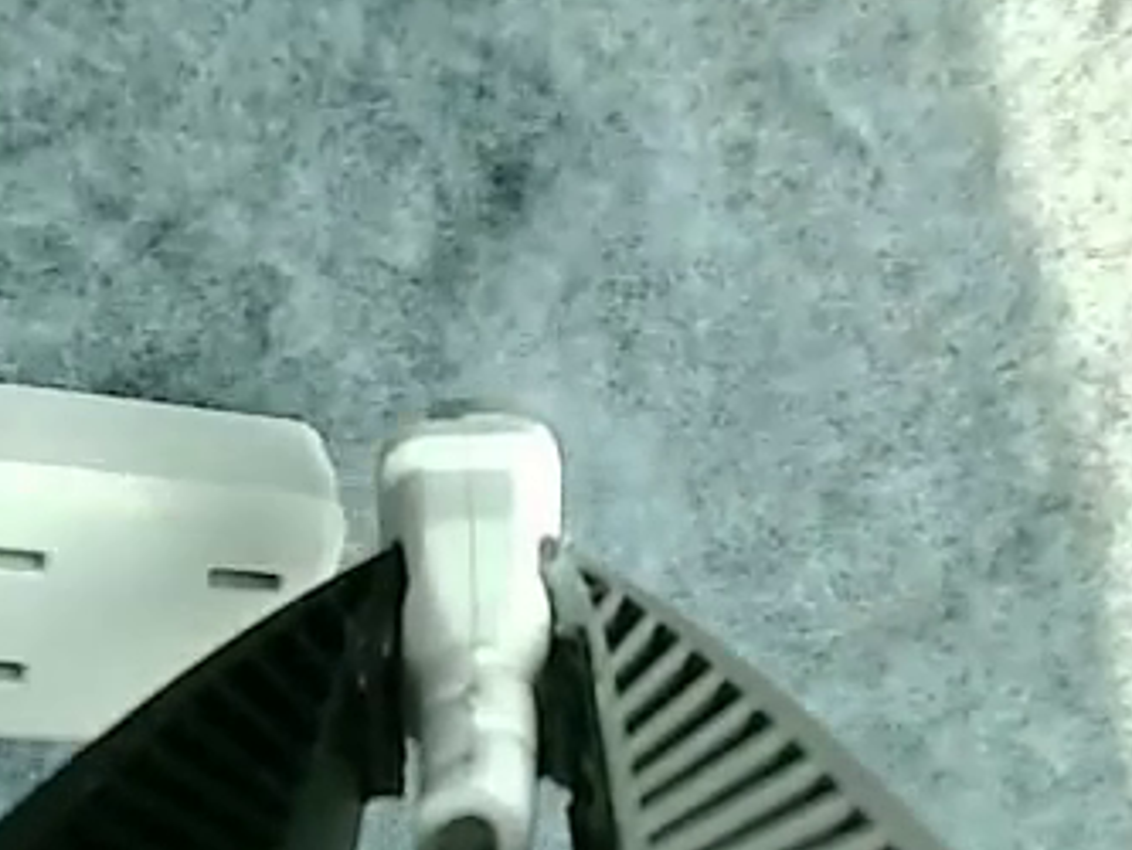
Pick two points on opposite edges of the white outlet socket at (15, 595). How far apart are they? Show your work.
Physical span ≈ 3.5 cm
Endpoints: (0, 735), (38, 390)
Span in the image = √((38 - 0)² + (735 - 390)²) = 347 px
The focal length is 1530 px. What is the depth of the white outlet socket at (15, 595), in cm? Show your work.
Distance from the camera = focal length × physical span / span in the image = 1530 × 3.5 / 347 = 15.4 cm
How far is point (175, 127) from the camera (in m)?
0.143
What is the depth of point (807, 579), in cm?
19.9
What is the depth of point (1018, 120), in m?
0.178
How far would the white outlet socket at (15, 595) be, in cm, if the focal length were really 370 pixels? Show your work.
Distance from the camera = focal length × physical span / span in the image = 370 × 3.5 / 347 = 3.7 cm
